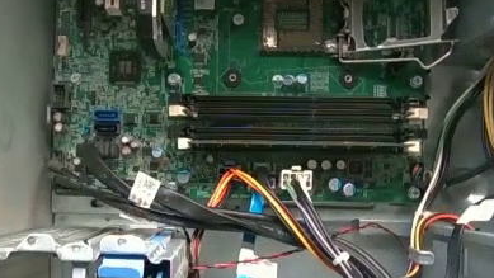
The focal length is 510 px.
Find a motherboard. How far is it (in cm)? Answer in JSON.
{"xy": [267, 13], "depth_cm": 32.9}
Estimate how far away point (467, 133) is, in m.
0.328
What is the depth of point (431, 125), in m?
0.329
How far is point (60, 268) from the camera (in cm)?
35.4
